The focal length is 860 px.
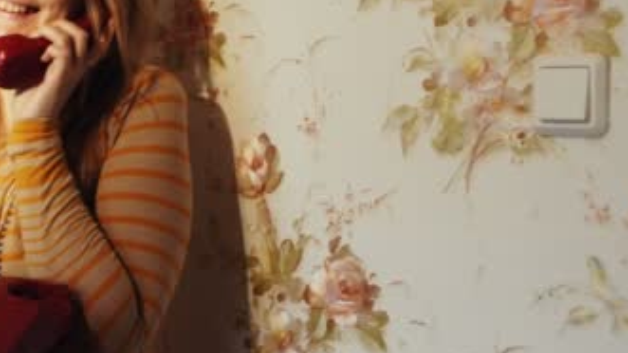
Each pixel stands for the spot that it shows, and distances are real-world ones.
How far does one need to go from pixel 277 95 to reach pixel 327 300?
259 millimetres

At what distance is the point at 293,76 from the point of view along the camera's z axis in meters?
1.05

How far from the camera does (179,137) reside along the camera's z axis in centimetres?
96

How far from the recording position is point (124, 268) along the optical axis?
881 mm

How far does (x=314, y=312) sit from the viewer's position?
1.07 m

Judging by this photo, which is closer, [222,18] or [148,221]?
[148,221]

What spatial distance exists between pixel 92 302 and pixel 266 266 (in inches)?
12.1

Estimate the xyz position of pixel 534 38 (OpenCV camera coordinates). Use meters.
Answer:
(0.22, -0.14, 0.87)

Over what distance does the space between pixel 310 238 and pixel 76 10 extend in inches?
15.6

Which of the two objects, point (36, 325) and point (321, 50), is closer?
point (36, 325)

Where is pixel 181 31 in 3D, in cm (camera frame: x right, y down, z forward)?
(-18, -20, 117)

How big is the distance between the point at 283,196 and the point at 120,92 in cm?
25

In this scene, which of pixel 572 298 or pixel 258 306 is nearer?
pixel 572 298

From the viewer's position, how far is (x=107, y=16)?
100cm

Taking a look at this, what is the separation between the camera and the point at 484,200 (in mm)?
919

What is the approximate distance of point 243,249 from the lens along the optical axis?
114cm

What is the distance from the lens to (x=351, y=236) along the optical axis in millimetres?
1024

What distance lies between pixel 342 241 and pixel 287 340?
0.53 ft

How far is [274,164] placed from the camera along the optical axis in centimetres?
109

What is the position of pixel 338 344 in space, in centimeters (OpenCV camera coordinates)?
(3, 20, 105)
